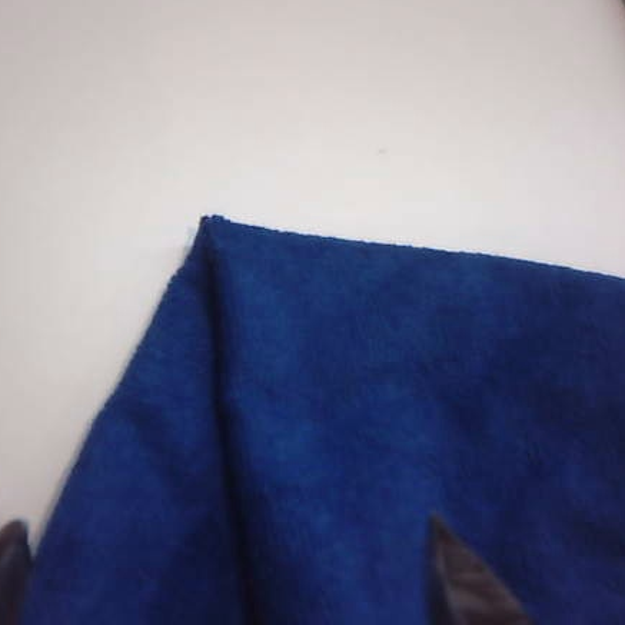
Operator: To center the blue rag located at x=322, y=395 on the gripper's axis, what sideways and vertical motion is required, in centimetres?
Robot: In gripper coordinates, pointing the fingers straight at the blue rag located at x=322, y=395 calls for a shift of 1.8cm to the right and 4.2cm down.
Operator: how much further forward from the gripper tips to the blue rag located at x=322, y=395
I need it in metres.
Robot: Along the tool axis, the blue rag located at x=322, y=395 sits beyond the tool tip by 0.086m.
